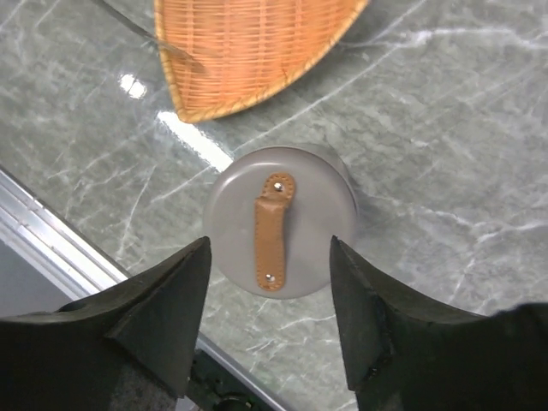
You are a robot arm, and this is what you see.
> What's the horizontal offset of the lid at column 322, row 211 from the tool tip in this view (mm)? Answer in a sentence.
Centering the tool tip on the lid at column 322, row 211 calls for a sideways translation of 31 mm to the right.
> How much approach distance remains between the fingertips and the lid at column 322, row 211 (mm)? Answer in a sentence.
Along the tool axis, the lid at column 322, row 211 sits beyond the tool tip by 51 mm.
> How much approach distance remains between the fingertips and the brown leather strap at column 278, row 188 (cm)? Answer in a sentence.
Only counting the approach direction, the brown leather strap at column 278, row 188 is forward of the fingertip plane by 6.1 cm.
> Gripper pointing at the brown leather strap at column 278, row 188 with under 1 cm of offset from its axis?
no
